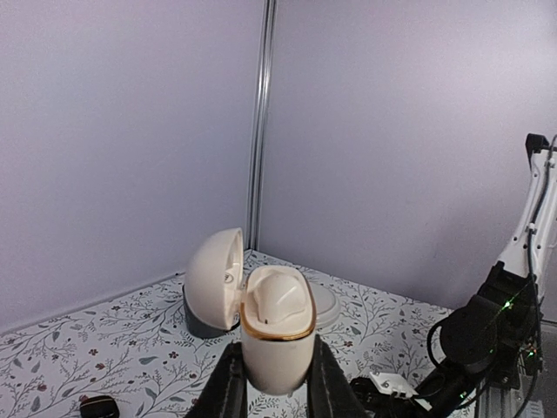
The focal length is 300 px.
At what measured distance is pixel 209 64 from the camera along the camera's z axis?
71.2cm

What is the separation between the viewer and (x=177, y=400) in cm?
34.0

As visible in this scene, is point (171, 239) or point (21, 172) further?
point (171, 239)

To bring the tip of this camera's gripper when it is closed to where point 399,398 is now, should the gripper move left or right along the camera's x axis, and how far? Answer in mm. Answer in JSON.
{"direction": "right", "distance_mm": 137}

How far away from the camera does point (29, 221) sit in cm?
42.0

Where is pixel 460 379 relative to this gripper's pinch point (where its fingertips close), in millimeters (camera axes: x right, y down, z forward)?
(197, 134, 144)

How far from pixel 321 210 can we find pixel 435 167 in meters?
0.344

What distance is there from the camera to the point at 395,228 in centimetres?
73.5

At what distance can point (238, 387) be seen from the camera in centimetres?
6.7

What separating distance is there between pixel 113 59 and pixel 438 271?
0.907 meters

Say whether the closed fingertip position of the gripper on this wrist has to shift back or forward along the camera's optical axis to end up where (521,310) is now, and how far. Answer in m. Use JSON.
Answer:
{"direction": "forward", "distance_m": 0.135}

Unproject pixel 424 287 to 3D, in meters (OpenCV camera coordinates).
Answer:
(0.395, 0.220, 0.704)

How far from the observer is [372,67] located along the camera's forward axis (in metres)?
0.708

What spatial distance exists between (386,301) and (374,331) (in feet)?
0.458

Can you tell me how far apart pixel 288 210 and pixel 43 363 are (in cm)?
76.1

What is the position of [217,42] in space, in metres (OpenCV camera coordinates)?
(-0.160, -0.443, 0.715)

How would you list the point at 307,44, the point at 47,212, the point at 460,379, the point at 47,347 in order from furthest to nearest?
1. the point at 307,44
2. the point at 47,212
3. the point at 47,347
4. the point at 460,379

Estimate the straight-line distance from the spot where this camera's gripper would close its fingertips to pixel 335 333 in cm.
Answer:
49.9

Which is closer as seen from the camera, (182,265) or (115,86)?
(115,86)

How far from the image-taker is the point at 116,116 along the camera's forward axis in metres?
0.538

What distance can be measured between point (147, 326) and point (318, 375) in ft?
1.745

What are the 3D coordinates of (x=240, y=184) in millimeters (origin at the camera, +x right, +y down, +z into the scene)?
(-110, -65, 917)

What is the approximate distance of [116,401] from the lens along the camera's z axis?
310mm

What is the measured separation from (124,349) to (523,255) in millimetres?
602

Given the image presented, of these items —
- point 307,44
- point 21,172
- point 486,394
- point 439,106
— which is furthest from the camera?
point 307,44

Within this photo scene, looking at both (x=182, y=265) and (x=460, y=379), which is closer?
(x=460, y=379)

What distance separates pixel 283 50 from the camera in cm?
85.2
